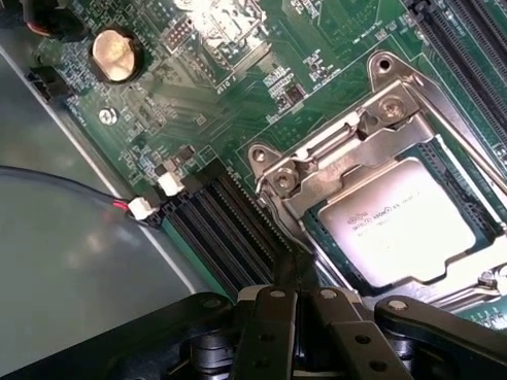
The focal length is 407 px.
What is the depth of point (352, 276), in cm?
15.8
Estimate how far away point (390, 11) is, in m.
0.13
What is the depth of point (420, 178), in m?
0.13
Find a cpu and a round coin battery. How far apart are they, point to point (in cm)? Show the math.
Cpu: at (398, 221), depth ≈ 14.1 cm
Round coin battery: at (115, 55), depth ≈ 16.0 cm
Gap in the image plane ≈ 12.3 cm
Depth gap = 16.0 - 14.1 = 1.9 cm
Distance = sqrt(gap in the image plane^2 + depth gap^2) = sqrt(12.3^2 + 1.9^2) = 12.4 cm
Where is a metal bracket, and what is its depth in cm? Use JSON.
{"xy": [346, 155], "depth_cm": 14.0}
